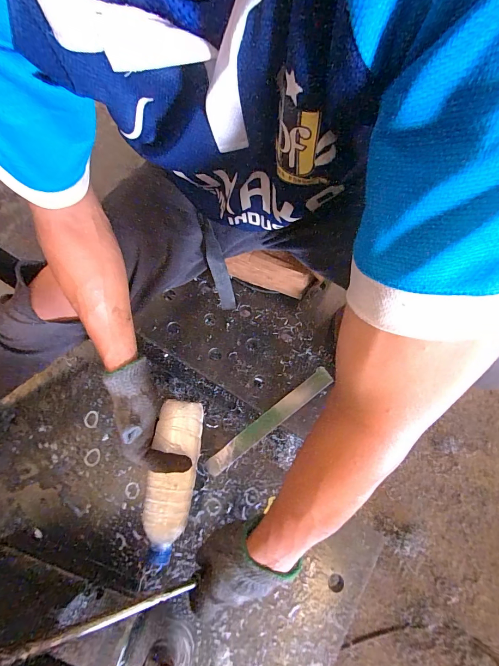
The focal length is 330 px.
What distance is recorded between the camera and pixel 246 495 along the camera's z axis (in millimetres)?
575

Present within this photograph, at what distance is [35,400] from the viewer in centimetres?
60.9

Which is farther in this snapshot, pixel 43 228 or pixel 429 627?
pixel 429 627

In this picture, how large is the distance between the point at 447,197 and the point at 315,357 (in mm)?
526

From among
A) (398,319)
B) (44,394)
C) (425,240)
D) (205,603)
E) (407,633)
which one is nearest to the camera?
(425,240)

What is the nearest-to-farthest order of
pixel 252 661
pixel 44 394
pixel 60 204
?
pixel 60 204 → pixel 252 661 → pixel 44 394

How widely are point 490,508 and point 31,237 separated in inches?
70.87

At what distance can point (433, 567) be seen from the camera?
49.49 inches

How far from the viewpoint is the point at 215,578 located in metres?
0.39

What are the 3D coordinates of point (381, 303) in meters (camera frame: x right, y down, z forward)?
(0.071, -0.016, 0.176)

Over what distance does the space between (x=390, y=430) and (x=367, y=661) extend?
1521 millimetres

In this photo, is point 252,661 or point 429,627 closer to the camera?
point 252,661

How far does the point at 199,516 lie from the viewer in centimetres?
55.8

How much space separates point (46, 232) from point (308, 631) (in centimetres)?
68.0

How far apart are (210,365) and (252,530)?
0.32 meters

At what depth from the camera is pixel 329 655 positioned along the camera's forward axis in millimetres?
508

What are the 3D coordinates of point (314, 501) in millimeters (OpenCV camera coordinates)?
(53, 136, 265)

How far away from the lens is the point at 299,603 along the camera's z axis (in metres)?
0.53

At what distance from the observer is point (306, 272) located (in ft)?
1.85

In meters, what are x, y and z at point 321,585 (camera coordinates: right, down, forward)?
(0.118, 0.414, 0.537)

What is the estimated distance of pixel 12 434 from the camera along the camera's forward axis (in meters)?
0.58

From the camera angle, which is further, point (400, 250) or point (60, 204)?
point (60, 204)

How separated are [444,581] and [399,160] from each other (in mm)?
1648
